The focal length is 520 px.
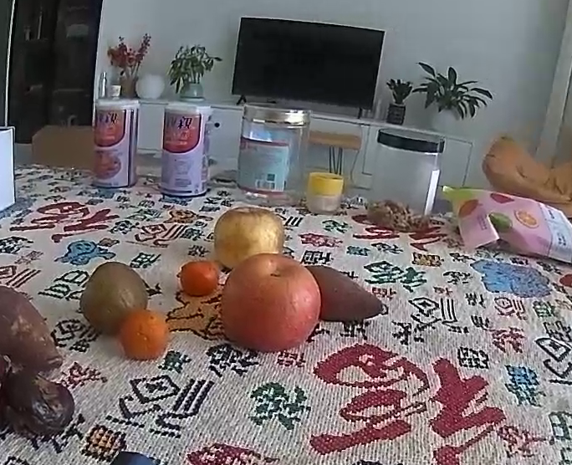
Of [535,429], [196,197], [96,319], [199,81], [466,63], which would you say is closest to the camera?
[535,429]

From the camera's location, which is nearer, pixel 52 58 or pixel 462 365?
pixel 462 365

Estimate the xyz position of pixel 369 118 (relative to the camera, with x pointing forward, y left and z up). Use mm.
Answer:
(3031, -482, 694)

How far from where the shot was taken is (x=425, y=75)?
2905 mm

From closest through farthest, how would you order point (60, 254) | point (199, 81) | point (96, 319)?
point (96, 319)
point (60, 254)
point (199, 81)

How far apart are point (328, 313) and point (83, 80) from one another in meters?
3.346

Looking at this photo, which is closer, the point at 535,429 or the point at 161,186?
the point at 535,429

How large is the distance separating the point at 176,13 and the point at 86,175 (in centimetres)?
269.8

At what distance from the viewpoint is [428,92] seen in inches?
112.82

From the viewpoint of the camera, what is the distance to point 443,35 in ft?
9.269

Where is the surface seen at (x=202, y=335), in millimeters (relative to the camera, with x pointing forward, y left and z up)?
(357, 60, -71)

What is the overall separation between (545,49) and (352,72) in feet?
3.895

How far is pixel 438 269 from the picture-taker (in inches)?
20.37

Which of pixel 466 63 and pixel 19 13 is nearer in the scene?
pixel 466 63

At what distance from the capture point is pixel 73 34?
3.125 m

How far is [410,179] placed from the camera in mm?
621

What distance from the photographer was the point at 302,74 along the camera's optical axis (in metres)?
3.036

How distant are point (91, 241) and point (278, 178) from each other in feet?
0.841

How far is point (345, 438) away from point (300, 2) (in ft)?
10.135

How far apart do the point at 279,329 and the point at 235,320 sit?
0.030 metres

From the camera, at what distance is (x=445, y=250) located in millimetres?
577

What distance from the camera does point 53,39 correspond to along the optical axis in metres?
3.163

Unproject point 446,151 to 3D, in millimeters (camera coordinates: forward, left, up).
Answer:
(2927, -930, 494)
